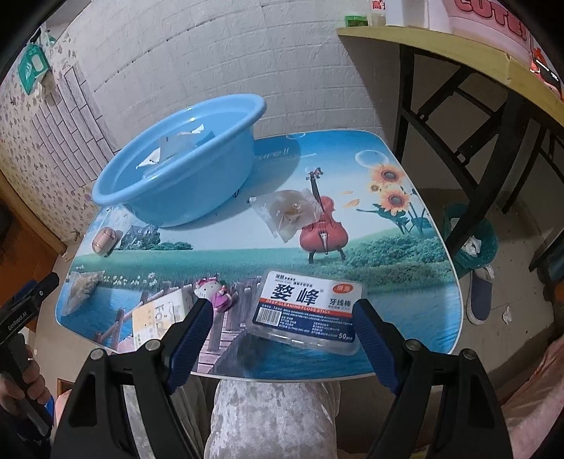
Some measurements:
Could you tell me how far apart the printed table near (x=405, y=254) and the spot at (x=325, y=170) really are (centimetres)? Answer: 15.1
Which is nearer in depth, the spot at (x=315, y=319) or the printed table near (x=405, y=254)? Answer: spot at (x=315, y=319)
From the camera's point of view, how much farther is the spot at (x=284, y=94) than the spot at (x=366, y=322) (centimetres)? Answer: 47.0
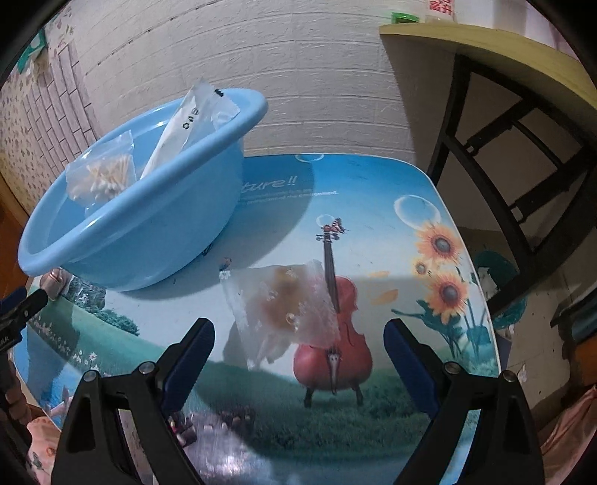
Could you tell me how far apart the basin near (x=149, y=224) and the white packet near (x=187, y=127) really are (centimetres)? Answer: 10.4
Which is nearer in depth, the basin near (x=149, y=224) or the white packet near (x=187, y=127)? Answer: basin
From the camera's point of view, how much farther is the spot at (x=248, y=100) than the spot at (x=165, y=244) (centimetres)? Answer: 2.3
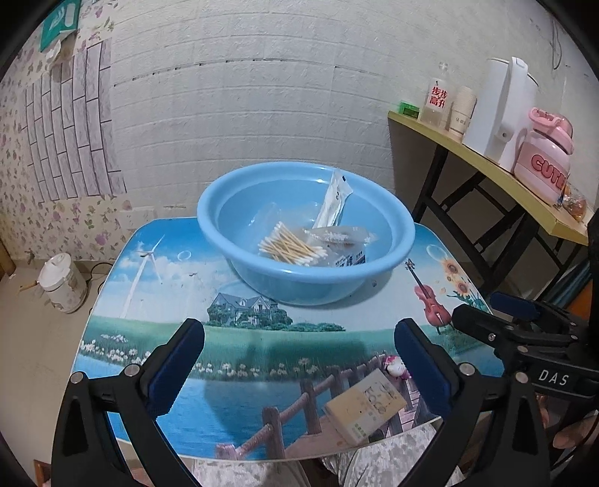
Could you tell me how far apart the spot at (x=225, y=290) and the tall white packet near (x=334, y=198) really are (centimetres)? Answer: 18.6
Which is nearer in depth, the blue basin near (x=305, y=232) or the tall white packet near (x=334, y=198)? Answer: blue basin
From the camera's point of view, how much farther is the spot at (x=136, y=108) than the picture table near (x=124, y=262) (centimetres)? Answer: 18.5
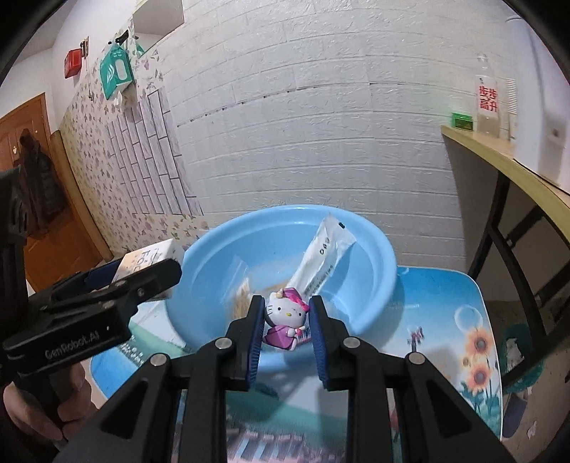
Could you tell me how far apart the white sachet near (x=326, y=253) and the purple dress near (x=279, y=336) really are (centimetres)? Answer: 15.7
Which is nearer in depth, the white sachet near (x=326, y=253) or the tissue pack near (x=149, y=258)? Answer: tissue pack
